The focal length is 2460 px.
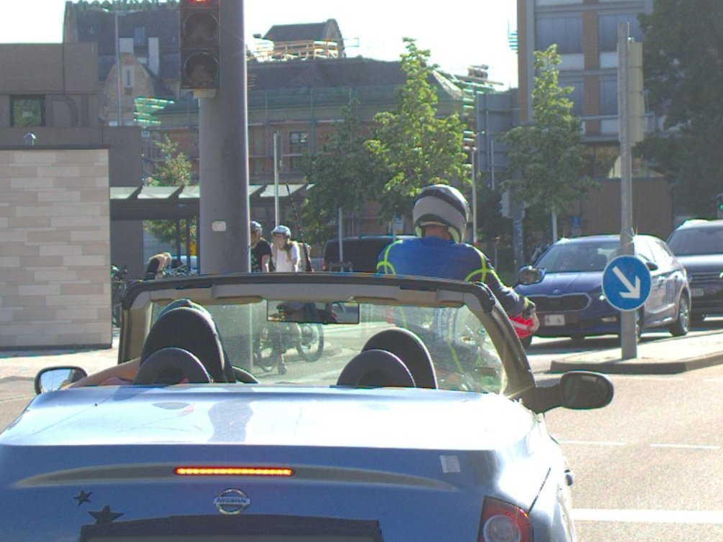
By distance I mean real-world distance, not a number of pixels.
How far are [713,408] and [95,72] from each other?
5266cm

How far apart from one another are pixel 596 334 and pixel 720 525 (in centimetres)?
1896

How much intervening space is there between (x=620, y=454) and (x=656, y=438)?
126cm

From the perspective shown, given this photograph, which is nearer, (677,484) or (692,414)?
(677,484)

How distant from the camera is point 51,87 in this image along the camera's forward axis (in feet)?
237

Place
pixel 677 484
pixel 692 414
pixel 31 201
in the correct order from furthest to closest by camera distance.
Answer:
pixel 31 201 > pixel 692 414 > pixel 677 484

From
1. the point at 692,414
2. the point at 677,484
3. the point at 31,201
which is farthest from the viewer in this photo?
the point at 31,201

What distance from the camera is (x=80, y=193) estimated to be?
114 feet

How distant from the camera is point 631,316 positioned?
32062 mm

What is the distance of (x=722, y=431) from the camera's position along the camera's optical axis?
19.0 meters

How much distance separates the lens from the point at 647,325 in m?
31.9

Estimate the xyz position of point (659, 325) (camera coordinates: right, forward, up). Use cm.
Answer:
(393, 3254, -71)

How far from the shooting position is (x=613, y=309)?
1259 inches

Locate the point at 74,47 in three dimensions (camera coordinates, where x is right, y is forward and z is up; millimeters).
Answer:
(-8464, 72418, 6574)

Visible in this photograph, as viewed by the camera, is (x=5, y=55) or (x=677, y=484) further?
(x=5, y=55)

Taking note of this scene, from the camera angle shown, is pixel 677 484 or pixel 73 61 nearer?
pixel 677 484

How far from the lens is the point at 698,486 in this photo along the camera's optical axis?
49.5 feet

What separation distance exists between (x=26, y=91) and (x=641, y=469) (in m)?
57.7

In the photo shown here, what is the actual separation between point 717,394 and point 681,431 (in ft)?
13.6

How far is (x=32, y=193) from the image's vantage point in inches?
1360

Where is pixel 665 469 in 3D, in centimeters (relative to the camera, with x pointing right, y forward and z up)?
(198, 1606, -128)

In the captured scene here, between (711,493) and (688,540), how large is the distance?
2.30m

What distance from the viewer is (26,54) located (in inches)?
2840
